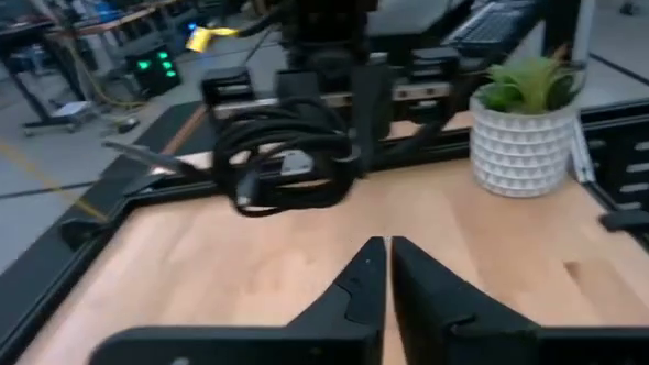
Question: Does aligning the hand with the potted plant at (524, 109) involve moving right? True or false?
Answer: true

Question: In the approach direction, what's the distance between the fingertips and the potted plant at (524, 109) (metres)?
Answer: 0.371 metres

